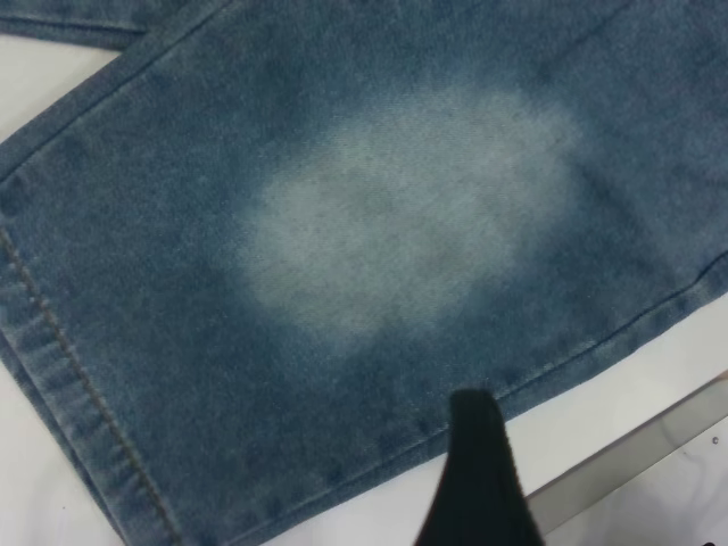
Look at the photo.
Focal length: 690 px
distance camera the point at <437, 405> Close to 261 millimeters.
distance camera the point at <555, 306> Close to 268 millimeters.
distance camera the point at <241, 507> Close to 240 millimeters.
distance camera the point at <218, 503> Close to 236 millimeters.
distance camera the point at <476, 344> Close to 262 millimeters.
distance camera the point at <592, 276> Close to 270 millimeters.
